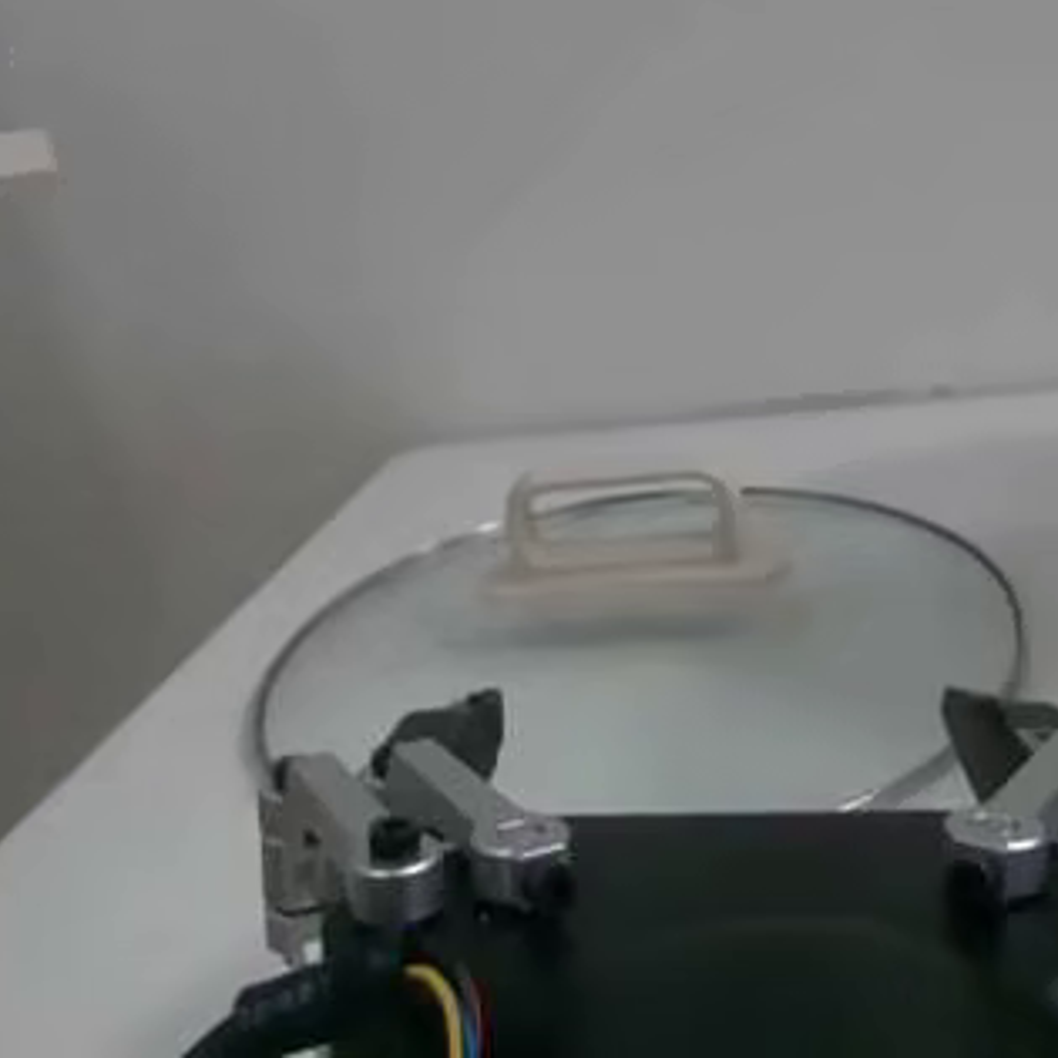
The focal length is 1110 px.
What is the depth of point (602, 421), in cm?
72.5
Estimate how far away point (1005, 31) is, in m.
0.617
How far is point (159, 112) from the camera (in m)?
0.688
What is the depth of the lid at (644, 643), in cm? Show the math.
Physical size ≈ 29.4 cm
Endpoints: (290, 643), (1022, 643)
Size in pixels = 1022 - 290 = 732 px
Distance from the camera = focal length × physical size / size in pixels = 1110 × 29.4 / 732 = 44.6 cm
